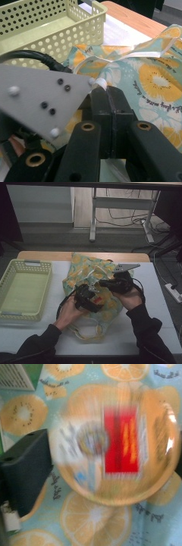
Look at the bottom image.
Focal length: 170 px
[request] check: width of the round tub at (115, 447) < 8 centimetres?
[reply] Yes
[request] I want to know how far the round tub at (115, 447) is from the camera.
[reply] 7.6 centimetres
